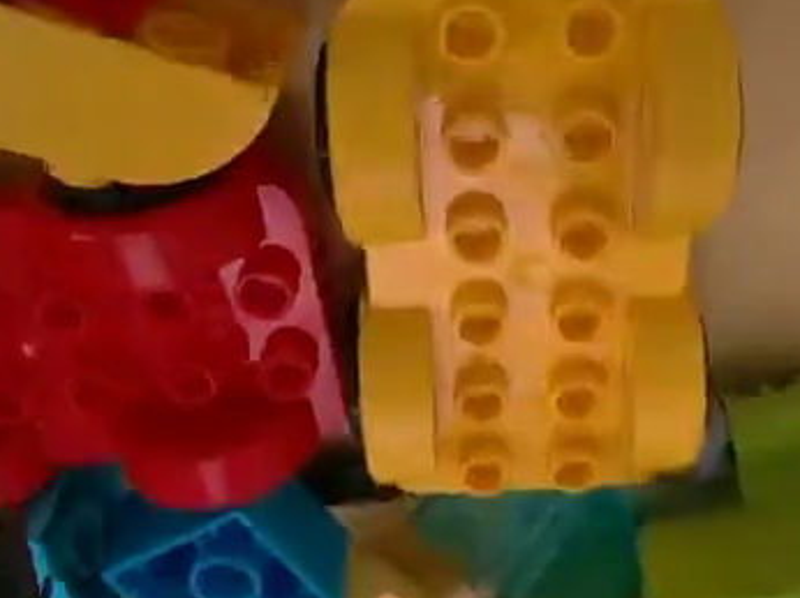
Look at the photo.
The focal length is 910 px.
Right now, the curved yellow block near (x=15, y=70) is 8.4 cm from the gripper tips.
